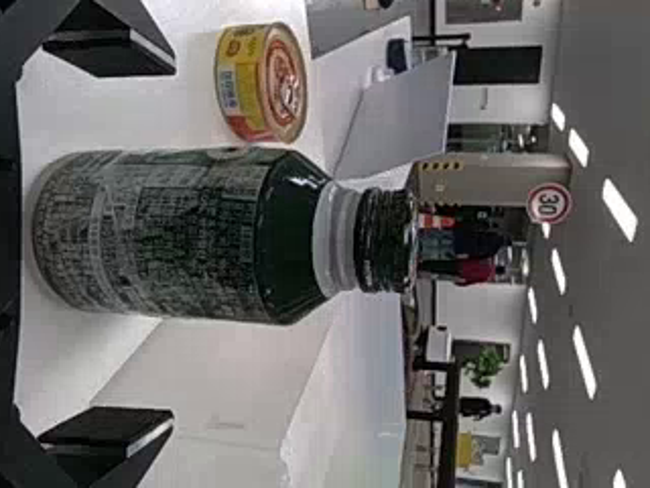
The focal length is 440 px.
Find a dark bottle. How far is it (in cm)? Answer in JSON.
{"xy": [220, 234], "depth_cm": 14.7}
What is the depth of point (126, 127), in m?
0.201
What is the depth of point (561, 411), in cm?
756.6
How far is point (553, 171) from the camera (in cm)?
820.0
